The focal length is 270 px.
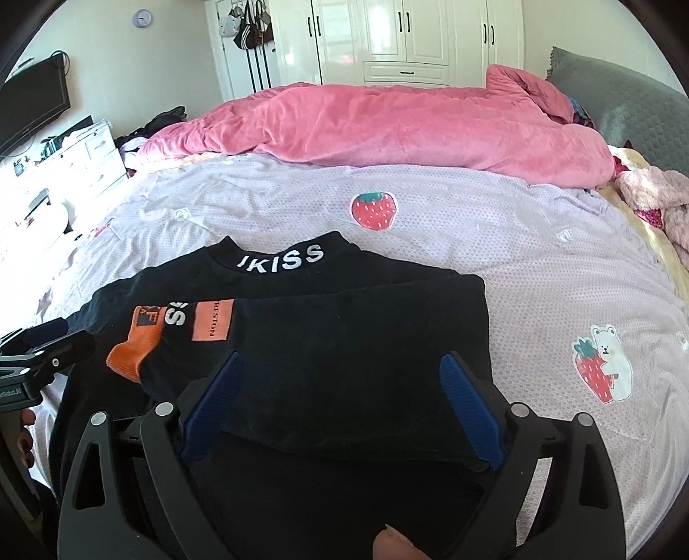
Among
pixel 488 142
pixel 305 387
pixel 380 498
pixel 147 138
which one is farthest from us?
pixel 147 138

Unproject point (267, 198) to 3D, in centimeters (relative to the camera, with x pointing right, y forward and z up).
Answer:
(-11.0, 36.7, 12.5)

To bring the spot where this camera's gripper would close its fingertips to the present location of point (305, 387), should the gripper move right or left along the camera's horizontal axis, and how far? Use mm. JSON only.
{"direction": "left", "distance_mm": 26}

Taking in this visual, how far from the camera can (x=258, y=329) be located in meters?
0.213

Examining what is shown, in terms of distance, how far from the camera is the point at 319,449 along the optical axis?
137 millimetres

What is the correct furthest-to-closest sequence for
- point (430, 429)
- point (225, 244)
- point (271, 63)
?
1. point (271, 63)
2. point (225, 244)
3. point (430, 429)

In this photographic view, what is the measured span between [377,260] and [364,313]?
0.208 ft

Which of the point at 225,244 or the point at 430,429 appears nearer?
the point at 430,429

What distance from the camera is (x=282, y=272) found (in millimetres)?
254

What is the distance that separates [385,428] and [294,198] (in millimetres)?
315

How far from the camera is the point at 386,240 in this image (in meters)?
0.286

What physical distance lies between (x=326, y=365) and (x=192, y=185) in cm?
45.7

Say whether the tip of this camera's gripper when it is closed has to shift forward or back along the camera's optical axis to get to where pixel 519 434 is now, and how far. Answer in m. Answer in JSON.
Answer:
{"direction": "back", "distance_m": 0.076}

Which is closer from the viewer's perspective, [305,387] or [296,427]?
[296,427]

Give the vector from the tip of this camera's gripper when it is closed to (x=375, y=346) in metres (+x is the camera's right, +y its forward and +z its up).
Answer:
(0.023, 0.059, -0.009)

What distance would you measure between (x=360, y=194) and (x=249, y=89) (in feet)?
10.752

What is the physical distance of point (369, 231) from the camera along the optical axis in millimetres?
297

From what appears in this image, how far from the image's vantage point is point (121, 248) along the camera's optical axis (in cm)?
33.0

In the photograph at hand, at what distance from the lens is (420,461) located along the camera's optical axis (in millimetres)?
125

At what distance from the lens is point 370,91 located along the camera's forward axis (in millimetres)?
408

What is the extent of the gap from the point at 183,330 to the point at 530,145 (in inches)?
22.19

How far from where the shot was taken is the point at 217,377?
8.6cm

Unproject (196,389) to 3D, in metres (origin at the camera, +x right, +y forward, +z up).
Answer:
(-0.051, 0.077, -0.037)

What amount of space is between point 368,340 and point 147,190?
0.619 m

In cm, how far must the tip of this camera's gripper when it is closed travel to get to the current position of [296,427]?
6.3

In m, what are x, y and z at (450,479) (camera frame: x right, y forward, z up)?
(0.063, 0.114, -0.115)

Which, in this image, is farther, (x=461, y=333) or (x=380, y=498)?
(x=461, y=333)
